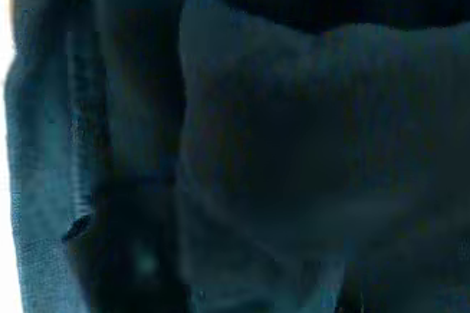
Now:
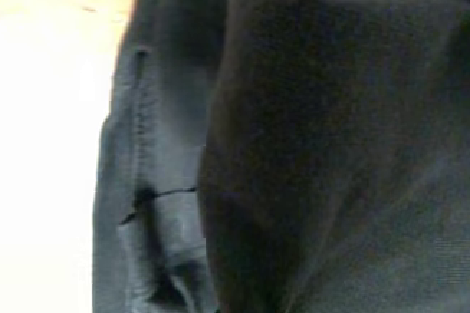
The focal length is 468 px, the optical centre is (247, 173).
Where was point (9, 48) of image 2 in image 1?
out of view
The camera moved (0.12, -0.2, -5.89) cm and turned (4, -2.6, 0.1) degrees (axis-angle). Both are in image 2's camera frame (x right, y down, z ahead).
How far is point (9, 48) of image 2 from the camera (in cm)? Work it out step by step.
Match in image 1: out of view, so can't triangulate
Estimated depth ≈ 14.0 cm
